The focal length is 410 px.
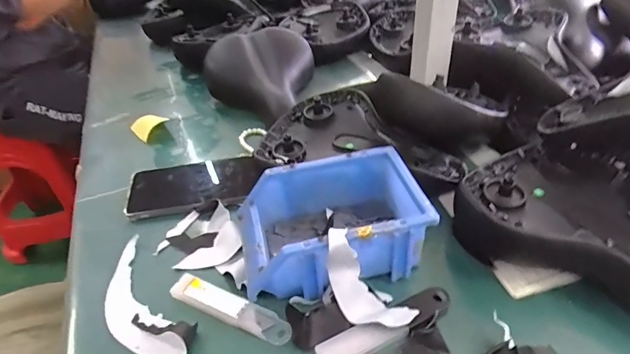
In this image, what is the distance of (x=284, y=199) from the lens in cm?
46.0

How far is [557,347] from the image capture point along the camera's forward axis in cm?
36.1

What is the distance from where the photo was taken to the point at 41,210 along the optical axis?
1.479m

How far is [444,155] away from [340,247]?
217 mm

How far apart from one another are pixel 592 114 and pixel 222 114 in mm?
546

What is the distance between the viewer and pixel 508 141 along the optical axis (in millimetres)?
544

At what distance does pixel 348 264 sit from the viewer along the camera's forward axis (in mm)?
369

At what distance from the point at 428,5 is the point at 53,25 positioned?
1.106 metres

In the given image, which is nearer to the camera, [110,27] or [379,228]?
[379,228]

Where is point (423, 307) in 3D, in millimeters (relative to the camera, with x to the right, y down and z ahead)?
(97, 117, 370)

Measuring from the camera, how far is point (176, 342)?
1.212 ft

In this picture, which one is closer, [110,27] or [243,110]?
[243,110]

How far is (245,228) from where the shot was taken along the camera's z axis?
44.4 cm

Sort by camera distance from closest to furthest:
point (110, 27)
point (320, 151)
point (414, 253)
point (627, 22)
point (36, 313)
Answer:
1. point (414, 253)
2. point (320, 151)
3. point (627, 22)
4. point (36, 313)
5. point (110, 27)

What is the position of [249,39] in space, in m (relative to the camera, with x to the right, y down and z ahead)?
(-0.125, -0.263, 0.791)

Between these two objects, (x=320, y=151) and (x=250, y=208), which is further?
(x=320, y=151)

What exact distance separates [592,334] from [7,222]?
1733mm

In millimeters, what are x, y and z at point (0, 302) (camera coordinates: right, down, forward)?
(-646, 259, 849)

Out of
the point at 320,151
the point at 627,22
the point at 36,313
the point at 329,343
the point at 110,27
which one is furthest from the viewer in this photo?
the point at 110,27

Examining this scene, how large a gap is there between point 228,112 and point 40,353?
58.7 cm

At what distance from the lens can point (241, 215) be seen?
0.453 meters

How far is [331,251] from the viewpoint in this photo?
357 millimetres

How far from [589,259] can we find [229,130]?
0.511 m
